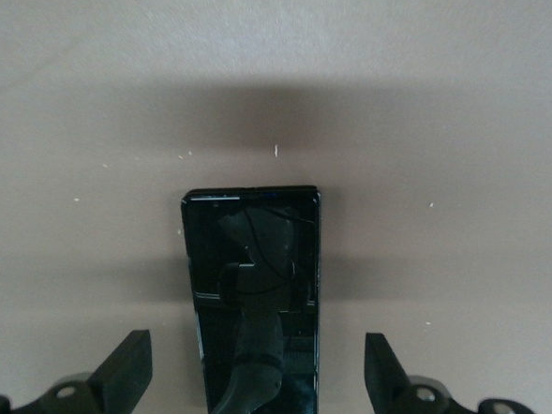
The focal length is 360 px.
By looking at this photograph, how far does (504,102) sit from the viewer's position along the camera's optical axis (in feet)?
0.584

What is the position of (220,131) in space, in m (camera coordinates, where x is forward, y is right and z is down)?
(0.182, -0.027, -0.038)

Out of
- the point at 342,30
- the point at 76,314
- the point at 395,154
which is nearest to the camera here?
the point at 342,30

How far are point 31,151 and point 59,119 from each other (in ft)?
0.076

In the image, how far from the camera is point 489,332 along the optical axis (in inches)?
9.03

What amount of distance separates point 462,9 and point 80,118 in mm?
187

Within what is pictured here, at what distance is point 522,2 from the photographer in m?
0.162

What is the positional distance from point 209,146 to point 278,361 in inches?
5.23

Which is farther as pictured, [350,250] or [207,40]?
[350,250]

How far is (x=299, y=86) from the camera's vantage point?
17.4cm

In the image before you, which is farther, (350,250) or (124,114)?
(350,250)

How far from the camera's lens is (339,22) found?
0.164 meters

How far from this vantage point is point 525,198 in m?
0.196

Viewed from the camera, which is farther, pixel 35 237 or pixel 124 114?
pixel 35 237

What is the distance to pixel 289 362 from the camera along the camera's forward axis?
0.219 metres

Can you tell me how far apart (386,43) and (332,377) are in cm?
20.6

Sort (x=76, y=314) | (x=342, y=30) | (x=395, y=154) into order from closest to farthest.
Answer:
(x=342, y=30)
(x=395, y=154)
(x=76, y=314)

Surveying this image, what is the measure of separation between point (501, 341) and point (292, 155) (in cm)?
18.7

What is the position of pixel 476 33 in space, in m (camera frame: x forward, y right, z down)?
(0.167, 0.094, -0.082)

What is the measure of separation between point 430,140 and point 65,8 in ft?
0.596

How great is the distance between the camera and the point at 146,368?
0.147 meters

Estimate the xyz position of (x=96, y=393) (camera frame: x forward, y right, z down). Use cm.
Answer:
(11.4, -5.6, 5.9)

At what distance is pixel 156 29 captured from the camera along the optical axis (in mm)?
165
